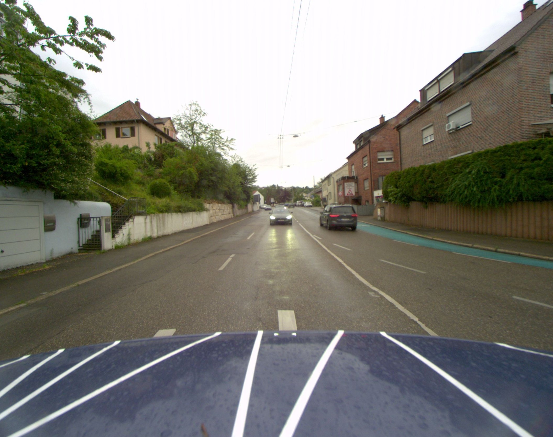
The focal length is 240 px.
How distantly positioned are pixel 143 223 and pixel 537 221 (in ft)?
57.8

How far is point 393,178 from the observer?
17801 millimetres

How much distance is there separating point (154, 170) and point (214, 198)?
912cm

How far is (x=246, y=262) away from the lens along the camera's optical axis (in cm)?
764

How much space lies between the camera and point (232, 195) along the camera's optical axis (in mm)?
38794

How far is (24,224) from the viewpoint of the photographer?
729cm

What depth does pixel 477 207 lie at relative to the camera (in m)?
11.8

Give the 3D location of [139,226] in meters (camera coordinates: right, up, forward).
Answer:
(-7.17, -0.42, 11.96)

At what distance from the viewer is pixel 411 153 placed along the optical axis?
20979mm

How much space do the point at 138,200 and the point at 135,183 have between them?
133 inches

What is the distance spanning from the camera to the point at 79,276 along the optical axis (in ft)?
21.7

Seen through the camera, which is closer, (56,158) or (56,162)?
(56,158)

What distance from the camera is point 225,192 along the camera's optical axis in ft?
111

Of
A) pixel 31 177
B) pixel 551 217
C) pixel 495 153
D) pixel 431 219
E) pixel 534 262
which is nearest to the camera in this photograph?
pixel 31 177

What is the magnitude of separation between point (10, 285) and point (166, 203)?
32.7 ft

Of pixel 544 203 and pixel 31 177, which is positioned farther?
pixel 544 203

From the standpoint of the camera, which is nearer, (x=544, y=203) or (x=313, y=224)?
(x=544, y=203)

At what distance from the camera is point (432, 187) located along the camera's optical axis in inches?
546

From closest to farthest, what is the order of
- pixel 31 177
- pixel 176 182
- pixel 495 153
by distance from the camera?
pixel 31 177, pixel 495 153, pixel 176 182

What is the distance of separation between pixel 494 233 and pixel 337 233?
7006 mm

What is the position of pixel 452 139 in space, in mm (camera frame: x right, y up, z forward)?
(11374, 5149, 16211)

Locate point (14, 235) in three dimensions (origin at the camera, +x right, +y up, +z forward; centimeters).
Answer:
(-828, -54, 699)

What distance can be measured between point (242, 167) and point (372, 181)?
95.1 feet
